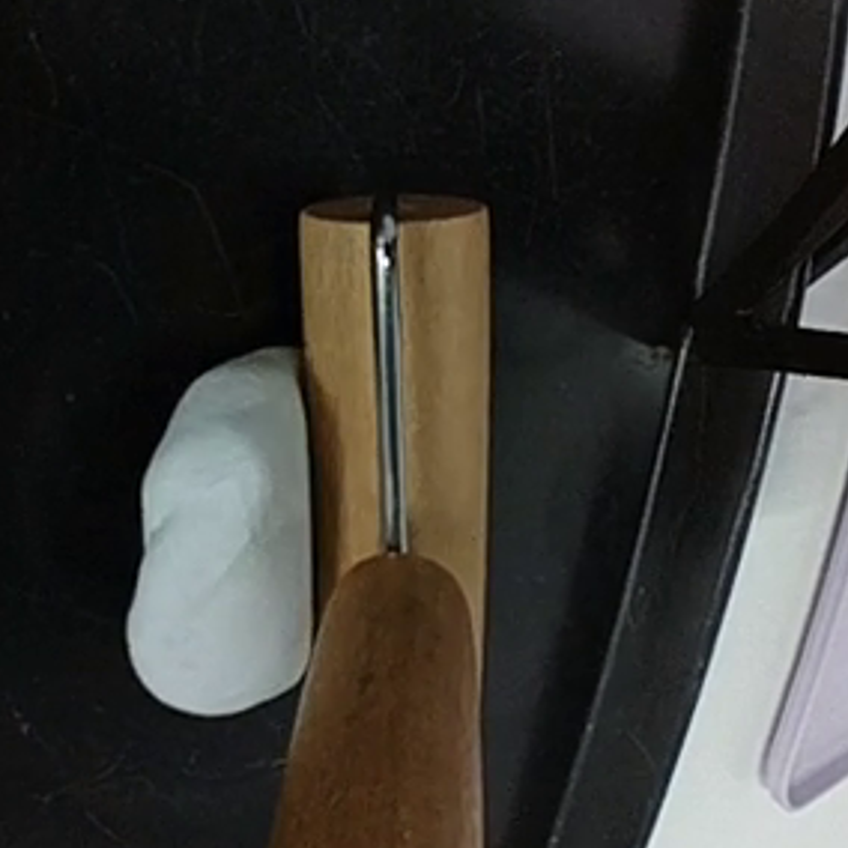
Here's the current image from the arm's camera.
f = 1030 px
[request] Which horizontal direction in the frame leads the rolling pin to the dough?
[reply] left
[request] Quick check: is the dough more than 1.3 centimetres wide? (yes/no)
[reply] yes
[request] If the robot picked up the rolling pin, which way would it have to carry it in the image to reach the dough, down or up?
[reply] down
